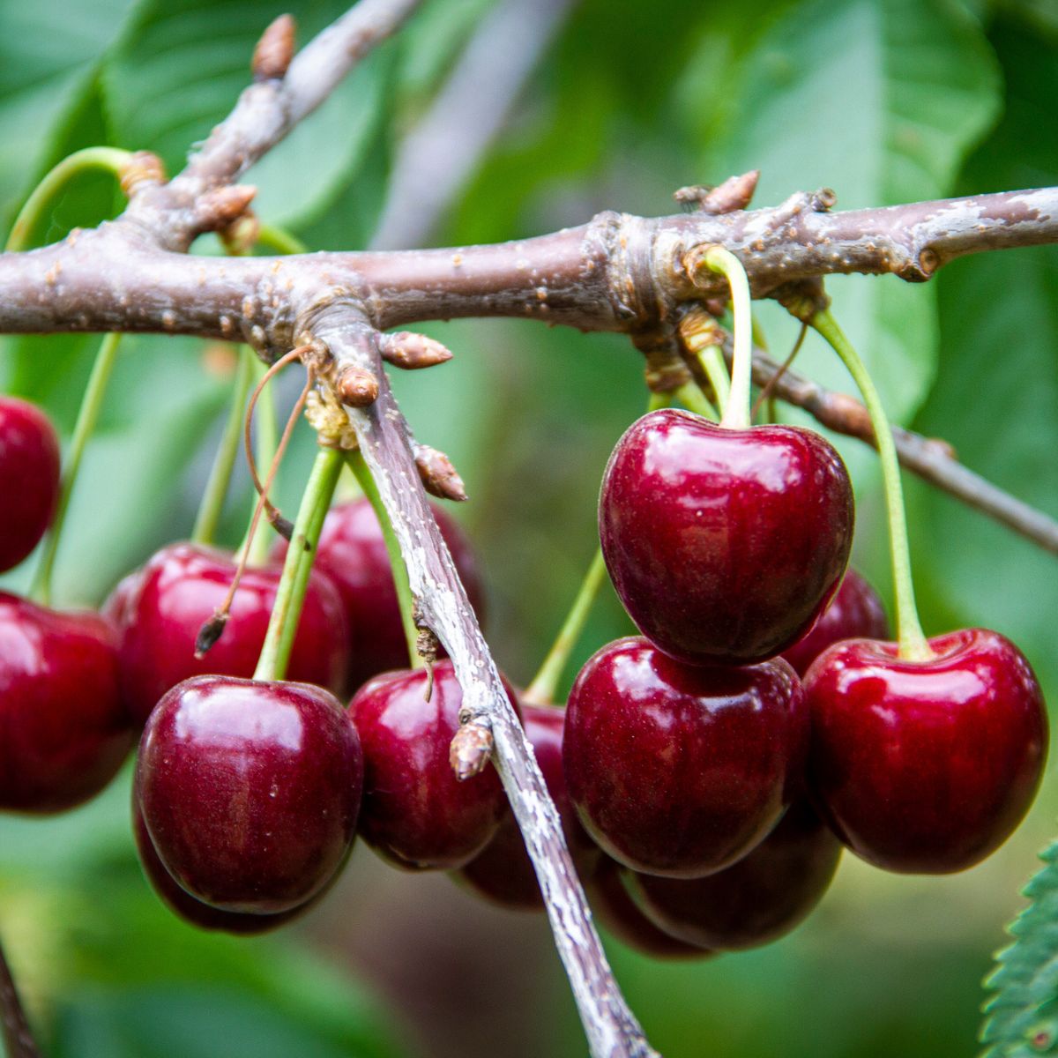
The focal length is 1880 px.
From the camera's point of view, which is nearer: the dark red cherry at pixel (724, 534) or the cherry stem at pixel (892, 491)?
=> The dark red cherry
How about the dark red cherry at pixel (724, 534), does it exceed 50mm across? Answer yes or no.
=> No
